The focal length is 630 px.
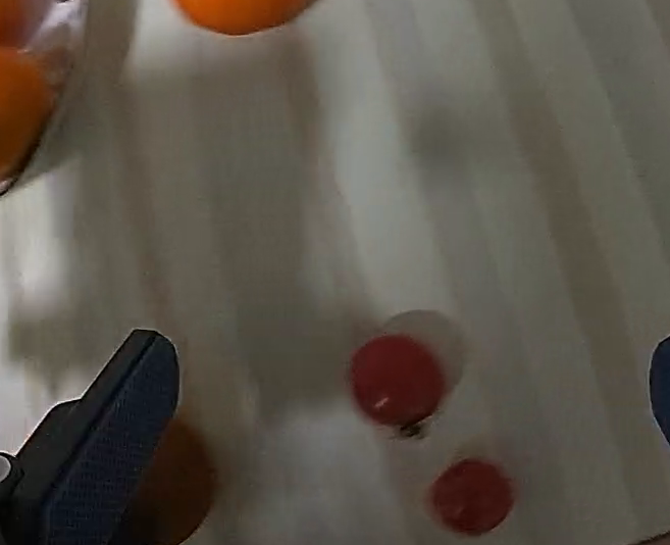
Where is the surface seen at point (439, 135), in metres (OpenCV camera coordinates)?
(0.037, -0.048, 0.216)

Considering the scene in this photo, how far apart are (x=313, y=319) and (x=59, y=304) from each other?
0.407 ft

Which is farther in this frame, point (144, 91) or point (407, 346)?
point (144, 91)

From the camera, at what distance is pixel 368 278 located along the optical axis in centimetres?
22.2

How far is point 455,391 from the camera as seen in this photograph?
21.2 cm

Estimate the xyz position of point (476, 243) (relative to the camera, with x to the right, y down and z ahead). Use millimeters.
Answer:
(48, -9, 211)

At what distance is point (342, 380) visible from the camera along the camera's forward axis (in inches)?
8.85

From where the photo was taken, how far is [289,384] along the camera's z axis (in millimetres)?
231

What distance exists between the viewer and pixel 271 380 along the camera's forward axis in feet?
0.766

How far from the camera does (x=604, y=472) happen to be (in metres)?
0.195

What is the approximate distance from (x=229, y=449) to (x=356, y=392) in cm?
6.5

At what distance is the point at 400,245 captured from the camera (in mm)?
219

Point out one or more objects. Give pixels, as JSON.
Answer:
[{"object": "darker orange", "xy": [178, 480]}]

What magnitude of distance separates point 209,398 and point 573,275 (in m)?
0.143

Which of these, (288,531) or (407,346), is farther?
(288,531)

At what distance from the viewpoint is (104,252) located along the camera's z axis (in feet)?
0.853

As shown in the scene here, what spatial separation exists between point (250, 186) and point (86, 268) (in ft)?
0.289

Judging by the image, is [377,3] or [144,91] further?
[144,91]
